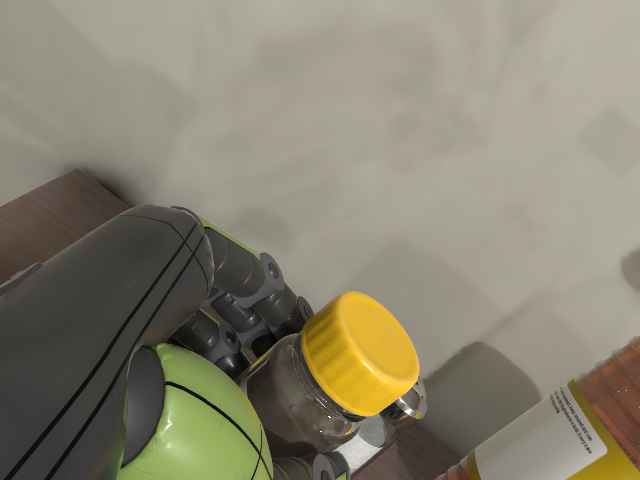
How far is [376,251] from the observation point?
350 millimetres

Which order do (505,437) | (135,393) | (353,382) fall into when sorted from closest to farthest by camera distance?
(135,393) → (353,382) → (505,437)

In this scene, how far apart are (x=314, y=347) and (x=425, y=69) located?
212mm

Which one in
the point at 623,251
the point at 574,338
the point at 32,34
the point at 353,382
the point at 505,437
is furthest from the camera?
the point at 574,338

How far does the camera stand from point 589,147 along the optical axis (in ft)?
1.04

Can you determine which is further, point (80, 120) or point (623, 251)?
point (623, 251)

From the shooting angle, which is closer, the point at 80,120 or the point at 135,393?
the point at 135,393

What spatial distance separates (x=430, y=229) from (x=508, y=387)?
0.504 feet

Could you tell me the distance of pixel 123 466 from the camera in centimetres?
9.1

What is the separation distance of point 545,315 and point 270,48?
272 mm

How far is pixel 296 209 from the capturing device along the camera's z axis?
340mm

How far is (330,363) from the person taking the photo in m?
0.15

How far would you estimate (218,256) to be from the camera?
0.15 metres

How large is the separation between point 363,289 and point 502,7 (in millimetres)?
203

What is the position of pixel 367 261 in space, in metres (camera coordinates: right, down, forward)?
(0.034, 0.016, 0.353)

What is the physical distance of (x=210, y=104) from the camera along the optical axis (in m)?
0.31

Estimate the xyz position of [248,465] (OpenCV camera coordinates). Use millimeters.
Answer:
(-15, 48, 104)

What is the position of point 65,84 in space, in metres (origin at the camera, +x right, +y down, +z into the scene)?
(-0.162, -0.099, 0.312)

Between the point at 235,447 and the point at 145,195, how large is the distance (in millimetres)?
271

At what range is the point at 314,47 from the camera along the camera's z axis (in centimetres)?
29.9

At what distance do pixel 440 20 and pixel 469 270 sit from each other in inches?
6.64

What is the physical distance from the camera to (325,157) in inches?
12.79

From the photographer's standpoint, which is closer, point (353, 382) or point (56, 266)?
point (56, 266)
